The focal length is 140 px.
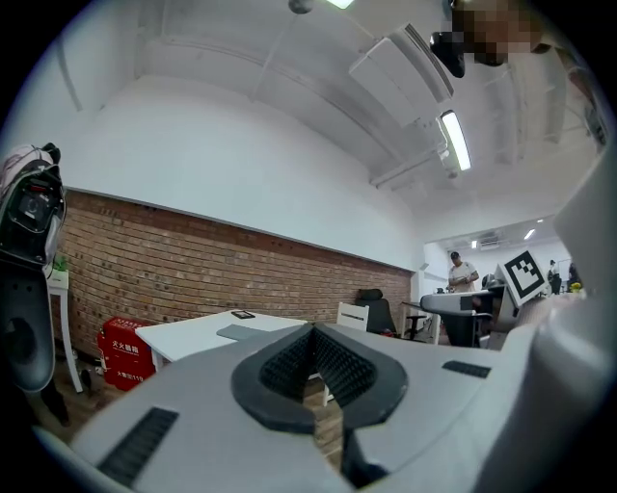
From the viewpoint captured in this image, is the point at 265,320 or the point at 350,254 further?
the point at 350,254

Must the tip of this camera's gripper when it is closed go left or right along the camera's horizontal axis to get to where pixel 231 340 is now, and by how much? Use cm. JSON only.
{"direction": "left", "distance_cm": 34.8}

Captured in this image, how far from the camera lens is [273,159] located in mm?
1330

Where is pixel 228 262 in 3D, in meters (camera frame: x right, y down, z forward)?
(-0.683, 0.119, 1.106)

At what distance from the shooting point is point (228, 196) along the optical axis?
1.054 meters

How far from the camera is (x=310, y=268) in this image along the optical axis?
1.539 meters

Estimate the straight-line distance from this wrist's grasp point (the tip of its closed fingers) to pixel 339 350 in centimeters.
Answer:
3.6

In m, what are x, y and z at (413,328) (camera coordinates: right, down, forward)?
(1.140, 0.903, 1.298)

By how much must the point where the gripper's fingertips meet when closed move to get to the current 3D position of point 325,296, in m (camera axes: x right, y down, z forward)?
(0.158, 0.489, 1.472)

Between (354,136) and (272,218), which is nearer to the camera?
(272,218)

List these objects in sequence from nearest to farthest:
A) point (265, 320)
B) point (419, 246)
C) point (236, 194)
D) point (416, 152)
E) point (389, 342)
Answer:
point (389, 342)
point (265, 320)
point (236, 194)
point (416, 152)
point (419, 246)

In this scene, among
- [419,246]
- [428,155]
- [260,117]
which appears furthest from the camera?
[419,246]

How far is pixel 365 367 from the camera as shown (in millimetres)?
58

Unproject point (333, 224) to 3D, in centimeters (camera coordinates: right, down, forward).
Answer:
(25.7, -26.5, 163.3)

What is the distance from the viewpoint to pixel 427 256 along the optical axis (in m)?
3.144

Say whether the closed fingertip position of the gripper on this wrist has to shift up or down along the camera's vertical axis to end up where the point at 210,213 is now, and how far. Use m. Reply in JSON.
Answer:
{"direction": "up", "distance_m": 0.319}

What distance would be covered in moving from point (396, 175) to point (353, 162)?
0.742 m

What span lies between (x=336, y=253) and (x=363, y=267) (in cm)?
55.4

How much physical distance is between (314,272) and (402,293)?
2.247 meters

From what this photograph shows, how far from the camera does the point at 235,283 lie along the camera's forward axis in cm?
111.2

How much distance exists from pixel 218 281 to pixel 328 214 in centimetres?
128.6

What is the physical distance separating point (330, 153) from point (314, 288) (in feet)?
5.978

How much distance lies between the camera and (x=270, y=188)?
1.272 metres

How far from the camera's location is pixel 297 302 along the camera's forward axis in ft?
4.543

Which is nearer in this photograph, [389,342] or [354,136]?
[389,342]

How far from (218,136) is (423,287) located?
453.1 centimetres

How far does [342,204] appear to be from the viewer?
178.0 centimetres
